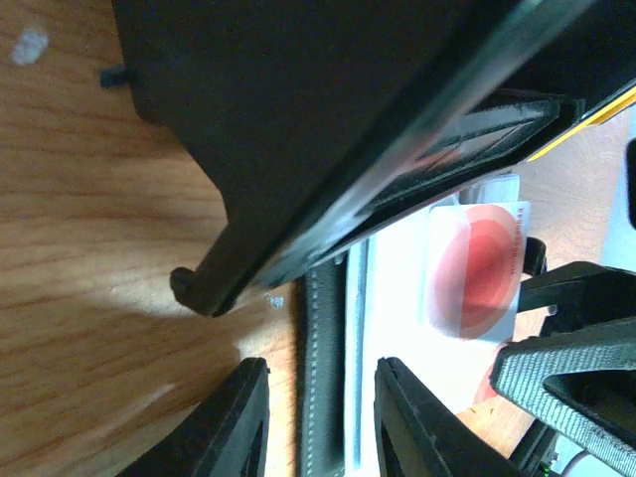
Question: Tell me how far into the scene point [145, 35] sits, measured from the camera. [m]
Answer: About 0.056 m.

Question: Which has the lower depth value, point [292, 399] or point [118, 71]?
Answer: Point [118, 71].

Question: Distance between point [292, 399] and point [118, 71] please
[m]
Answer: About 0.094 m.

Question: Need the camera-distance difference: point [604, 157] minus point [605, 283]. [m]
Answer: About 0.277 m.

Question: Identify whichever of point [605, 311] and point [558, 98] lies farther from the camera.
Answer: Point [605, 311].

